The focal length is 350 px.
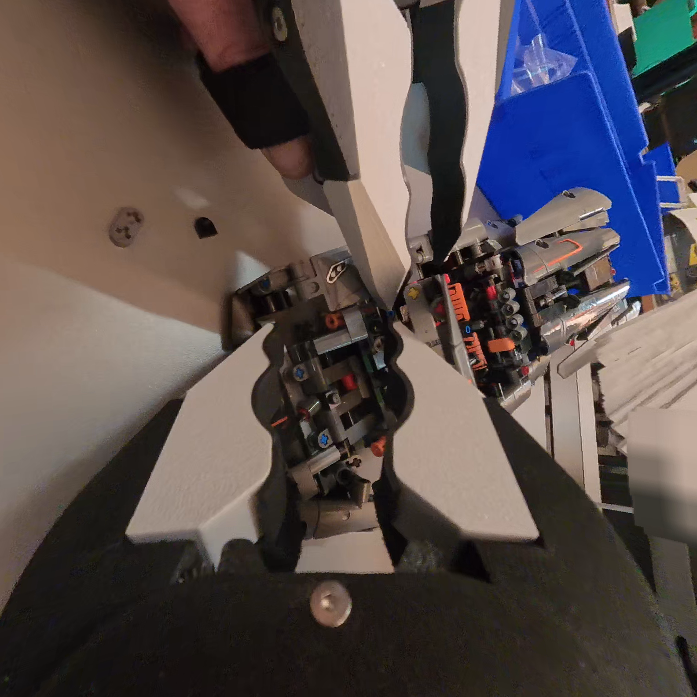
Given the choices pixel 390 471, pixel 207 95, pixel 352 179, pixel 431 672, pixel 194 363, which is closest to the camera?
pixel 431 672

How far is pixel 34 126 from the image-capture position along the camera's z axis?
116 millimetres

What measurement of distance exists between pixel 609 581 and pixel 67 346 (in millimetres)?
150

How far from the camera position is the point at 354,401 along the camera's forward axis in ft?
0.53

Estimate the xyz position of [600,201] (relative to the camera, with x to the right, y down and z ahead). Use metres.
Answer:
(0.175, -0.102, 0.260)

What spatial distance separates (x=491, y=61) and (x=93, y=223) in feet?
0.50

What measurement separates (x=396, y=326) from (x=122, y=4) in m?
0.17

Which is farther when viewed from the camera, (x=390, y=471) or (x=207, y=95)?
(x=207, y=95)

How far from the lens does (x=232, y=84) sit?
104 mm

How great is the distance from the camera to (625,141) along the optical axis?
46.8 cm

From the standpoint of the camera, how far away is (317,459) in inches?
5.65

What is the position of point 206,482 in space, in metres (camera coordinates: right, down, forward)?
(-0.028, 0.027, 0.068)

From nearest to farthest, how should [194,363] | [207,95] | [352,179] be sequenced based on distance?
1. [352,179]
2. [194,363]
3. [207,95]

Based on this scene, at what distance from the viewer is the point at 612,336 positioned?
192 mm

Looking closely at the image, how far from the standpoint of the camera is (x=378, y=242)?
0.12 metres

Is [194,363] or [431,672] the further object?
[194,363]

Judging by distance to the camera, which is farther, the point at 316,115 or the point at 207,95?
the point at 207,95

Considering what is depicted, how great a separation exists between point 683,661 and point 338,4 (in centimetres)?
139.9

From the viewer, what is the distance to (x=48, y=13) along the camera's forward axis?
0.12m

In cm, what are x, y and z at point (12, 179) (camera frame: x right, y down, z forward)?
(-10.7, -5.4, 11.0)

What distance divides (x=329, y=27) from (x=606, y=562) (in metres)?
0.12

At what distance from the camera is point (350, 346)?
6.39 inches

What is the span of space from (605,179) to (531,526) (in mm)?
346
